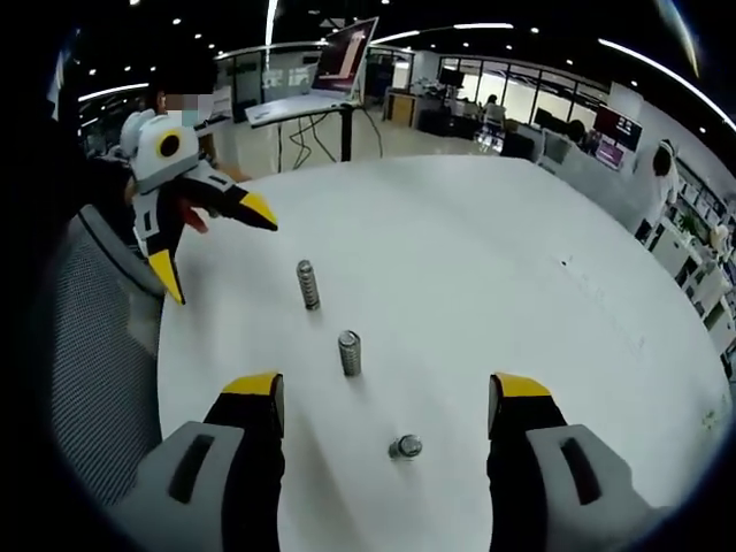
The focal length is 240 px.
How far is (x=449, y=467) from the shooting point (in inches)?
5.45

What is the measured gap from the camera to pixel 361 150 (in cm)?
275.9

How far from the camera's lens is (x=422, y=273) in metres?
0.30

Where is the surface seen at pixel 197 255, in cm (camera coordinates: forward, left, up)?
(30.1, 27.8, 2.6)

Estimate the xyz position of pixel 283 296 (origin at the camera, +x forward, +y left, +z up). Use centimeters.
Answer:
(26.0, 10.6, -2.6)

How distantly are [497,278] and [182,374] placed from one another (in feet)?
1.29

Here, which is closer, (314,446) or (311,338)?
(314,446)

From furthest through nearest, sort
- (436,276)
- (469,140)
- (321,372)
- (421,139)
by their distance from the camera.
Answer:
(469,140), (421,139), (436,276), (321,372)

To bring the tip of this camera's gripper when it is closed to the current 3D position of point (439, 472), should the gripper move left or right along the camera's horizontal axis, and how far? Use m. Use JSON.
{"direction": "right", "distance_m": 0.044}

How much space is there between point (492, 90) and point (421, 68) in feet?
5.34

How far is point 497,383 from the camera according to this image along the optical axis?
0.294 feet

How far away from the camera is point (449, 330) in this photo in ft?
0.78

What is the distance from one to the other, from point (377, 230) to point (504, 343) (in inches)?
9.29

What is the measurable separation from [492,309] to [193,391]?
1.091 ft

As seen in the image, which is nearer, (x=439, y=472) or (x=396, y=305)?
(x=439, y=472)

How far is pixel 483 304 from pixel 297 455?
0.813 feet

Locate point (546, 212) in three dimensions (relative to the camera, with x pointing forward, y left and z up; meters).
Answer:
(0.486, -0.421, 0.151)

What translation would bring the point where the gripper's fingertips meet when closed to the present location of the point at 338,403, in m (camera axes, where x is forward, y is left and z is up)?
(0.053, 0.036, -0.046)

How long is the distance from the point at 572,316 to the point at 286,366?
1.165 ft

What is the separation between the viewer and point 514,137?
10.111 feet

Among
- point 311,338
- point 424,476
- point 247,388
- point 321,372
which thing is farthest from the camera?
point 311,338

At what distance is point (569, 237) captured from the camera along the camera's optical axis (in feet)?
1.34

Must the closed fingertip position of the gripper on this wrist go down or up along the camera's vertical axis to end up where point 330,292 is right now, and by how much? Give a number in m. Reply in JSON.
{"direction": "up", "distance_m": 0.040}

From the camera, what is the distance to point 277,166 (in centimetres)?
208.9

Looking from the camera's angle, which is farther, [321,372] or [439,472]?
[321,372]

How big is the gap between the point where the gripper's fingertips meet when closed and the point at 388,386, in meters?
0.08

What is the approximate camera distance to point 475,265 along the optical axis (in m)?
0.32
